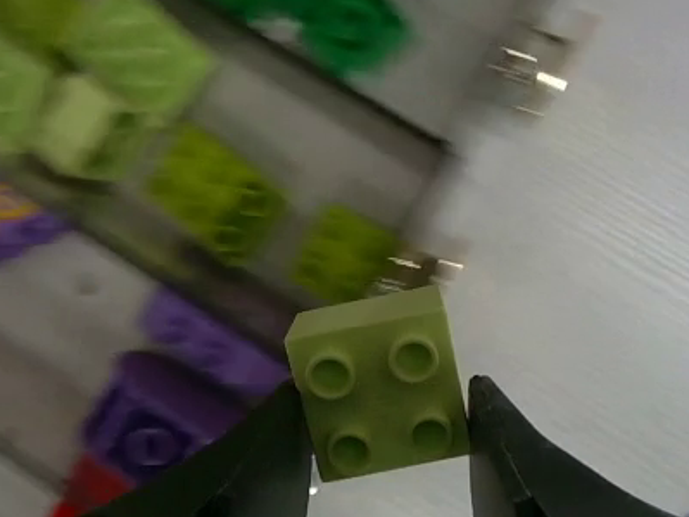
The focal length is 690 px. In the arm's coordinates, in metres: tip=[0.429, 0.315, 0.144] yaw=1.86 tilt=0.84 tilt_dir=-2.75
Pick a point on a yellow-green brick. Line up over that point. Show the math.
Yellow-green brick: pixel (375, 382)
Where the gripper would land: (392, 392)
Error right in the image ≈ -0.001 m
Error up in the image ≈ 0.004 m
Image right, in the arm's axes = (cos(yaw), sin(yaw)) = (cos(1.86), sin(1.86)) = (-0.285, 0.958)
Image up, in the arm's axes = (-sin(yaw), cos(yaw)) = (-0.958, -0.285)
Move = error right × image right + error up × image up = -0.001 × (-0.285, 0.958) + 0.004 × (-0.958, -0.285) = (-0.004, -0.002) m
Goal = tip + move = (0.429, 0.315) + (-0.004, -0.002) = (0.425, 0.313) m
Length of the move = √((-0.004)² + (-0.002)²) = 0.004 m
Already lined up (within 0.02 m)? 0.004 < 0.02, so yes
